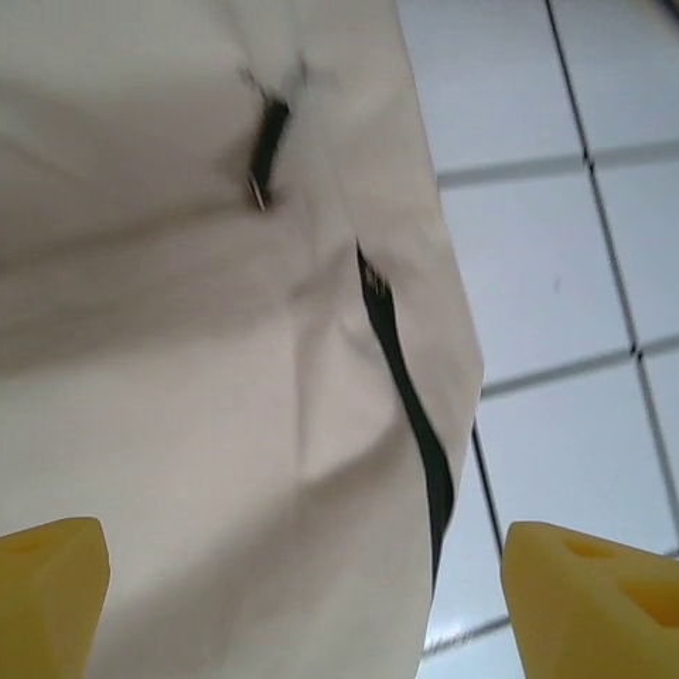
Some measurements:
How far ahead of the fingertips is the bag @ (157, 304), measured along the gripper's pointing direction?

11.0 cm

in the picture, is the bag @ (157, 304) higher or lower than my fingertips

higher

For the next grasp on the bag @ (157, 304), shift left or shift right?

left

